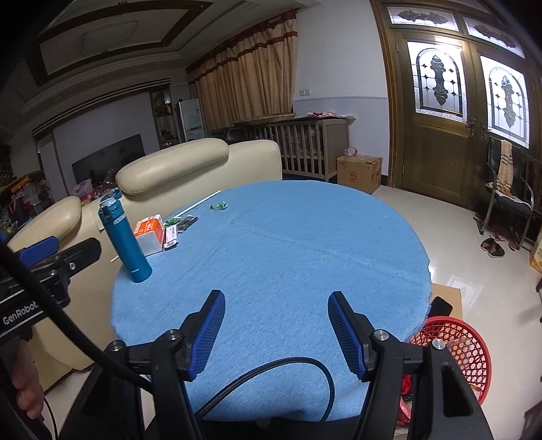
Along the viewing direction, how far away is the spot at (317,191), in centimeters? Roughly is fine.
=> About 76cm
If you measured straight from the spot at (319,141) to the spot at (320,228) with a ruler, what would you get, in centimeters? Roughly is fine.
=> About 181cm
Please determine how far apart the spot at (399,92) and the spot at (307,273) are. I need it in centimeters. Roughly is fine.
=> About 251cm
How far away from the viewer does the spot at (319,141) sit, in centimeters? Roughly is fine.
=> About 201cm
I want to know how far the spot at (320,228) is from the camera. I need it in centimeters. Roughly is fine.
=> About 54cm
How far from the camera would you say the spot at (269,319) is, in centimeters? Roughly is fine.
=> About 33cm
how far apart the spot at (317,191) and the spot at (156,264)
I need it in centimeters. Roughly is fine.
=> About 60cm
